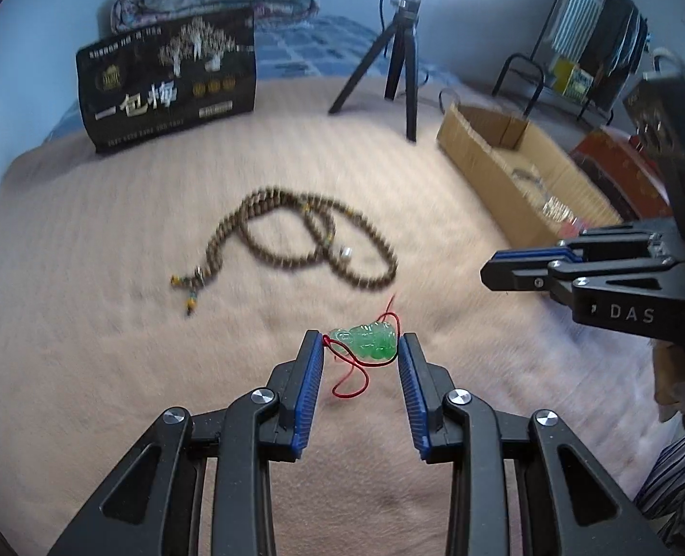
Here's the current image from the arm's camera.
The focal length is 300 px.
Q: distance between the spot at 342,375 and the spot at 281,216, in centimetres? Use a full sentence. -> The real-world distance between the spot at 342,375 and the spot at 281,216 is approximately 14.5 cm.
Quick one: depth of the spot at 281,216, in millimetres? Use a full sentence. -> Measured from the camera, the spot at 281,216 is 254 mm away.
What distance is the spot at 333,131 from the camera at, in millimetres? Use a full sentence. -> From the viewpoint of this photo, the spot at 333,131 is 344 mm away.
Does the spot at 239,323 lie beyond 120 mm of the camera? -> Yes
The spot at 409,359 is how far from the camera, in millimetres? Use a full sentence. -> The range from the camera to the spot at 409,359 is 101 mm.
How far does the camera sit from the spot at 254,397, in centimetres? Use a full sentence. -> The z-distance from the camera to the spot at 254,397 is 7.8 cm.
